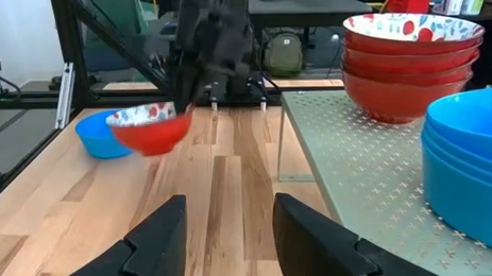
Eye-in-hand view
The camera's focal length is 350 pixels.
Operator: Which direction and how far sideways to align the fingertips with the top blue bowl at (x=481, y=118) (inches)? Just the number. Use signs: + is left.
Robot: -7.2
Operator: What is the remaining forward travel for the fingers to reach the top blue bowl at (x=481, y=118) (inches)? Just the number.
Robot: 5.3
